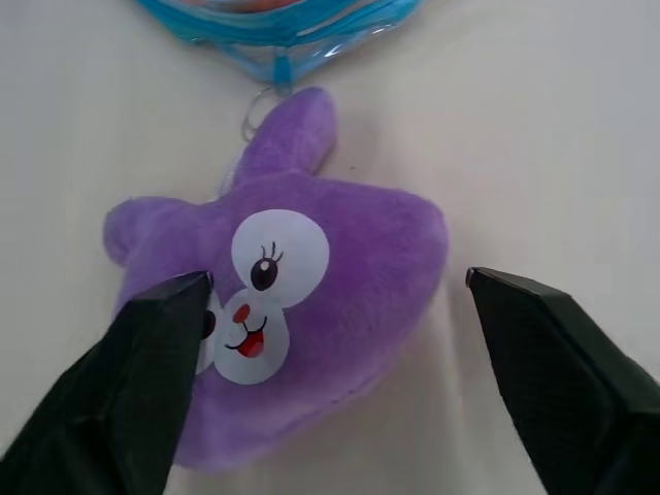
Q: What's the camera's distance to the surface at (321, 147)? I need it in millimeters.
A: approx. 127 millimeters
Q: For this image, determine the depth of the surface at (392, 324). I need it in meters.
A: approx. 0.091 meters
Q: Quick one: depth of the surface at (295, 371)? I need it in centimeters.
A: approx. 8.9 centimeters
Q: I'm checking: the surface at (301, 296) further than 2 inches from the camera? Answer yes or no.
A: yes
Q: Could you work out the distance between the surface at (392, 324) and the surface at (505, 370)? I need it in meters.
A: approx. 0.025 meters
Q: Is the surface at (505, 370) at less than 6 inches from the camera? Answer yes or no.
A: yes
